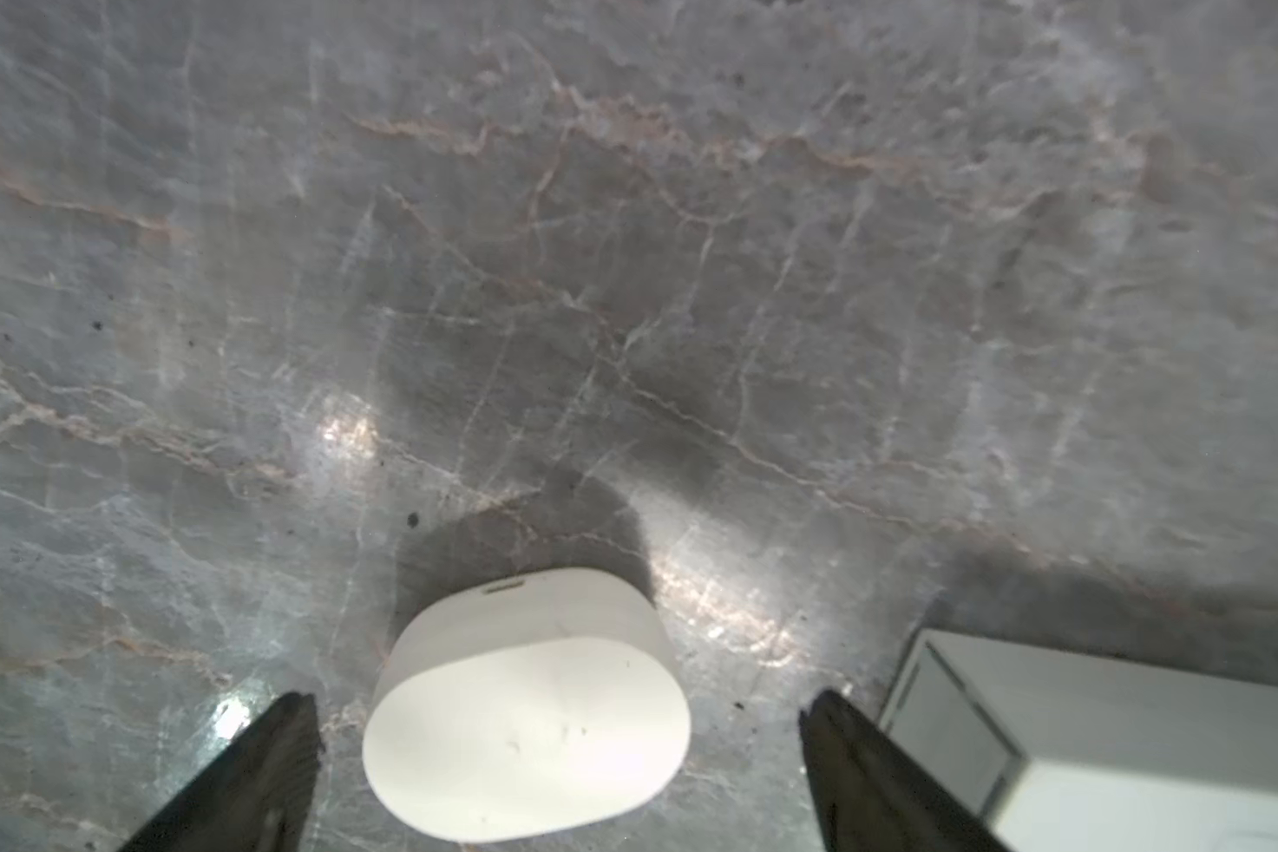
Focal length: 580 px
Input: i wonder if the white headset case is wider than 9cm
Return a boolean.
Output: False
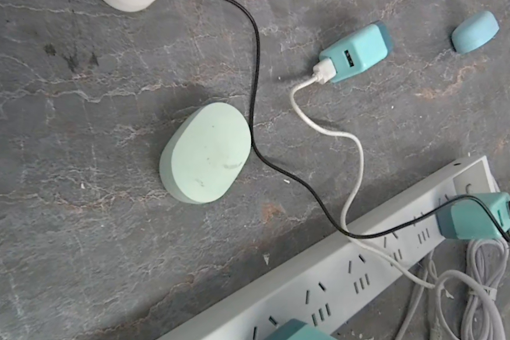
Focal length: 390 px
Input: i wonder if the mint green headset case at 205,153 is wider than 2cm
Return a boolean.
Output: True
